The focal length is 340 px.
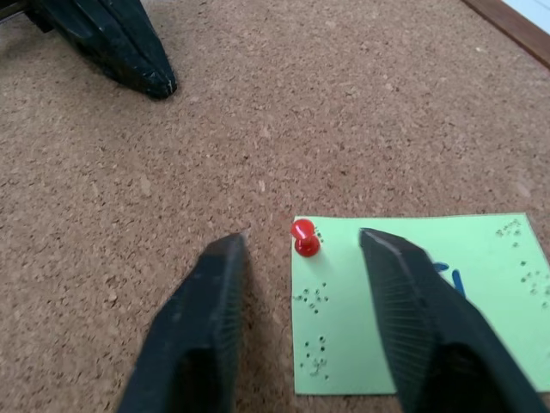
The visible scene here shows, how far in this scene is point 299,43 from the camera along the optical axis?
16.5 cm

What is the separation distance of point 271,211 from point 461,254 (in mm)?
63

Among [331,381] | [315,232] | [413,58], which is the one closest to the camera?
[331,381]

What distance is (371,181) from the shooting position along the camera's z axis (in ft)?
0.40

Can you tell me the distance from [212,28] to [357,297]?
148 millimetres

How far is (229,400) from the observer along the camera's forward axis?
6.8 cm

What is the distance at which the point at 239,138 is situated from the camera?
0.13m

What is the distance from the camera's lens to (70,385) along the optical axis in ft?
0.28

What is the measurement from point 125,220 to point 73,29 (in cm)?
8.0

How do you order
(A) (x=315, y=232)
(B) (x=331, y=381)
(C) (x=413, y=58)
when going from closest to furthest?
(B) (x=331, y=381), (A) (x=315, y=232), (C) (x=413, y=58)

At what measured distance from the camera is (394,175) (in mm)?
124

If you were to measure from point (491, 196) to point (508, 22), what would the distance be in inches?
4.85

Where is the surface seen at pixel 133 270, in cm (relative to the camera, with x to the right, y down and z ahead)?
(-4.2, 1.9, 10.3)

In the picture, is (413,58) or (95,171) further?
(413,58)

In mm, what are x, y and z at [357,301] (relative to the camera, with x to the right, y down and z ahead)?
(26, 28, 99)

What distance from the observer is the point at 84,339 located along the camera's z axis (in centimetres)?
9.2

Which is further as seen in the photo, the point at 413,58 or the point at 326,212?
the point at 413,58

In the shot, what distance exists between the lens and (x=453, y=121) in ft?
0.46

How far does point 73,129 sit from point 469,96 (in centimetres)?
16.8

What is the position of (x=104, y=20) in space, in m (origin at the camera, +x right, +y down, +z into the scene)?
(-0.064, -0.072, 0.129)

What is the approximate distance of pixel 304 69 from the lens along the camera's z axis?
15.5 centimetres

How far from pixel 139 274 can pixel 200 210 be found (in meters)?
0.03
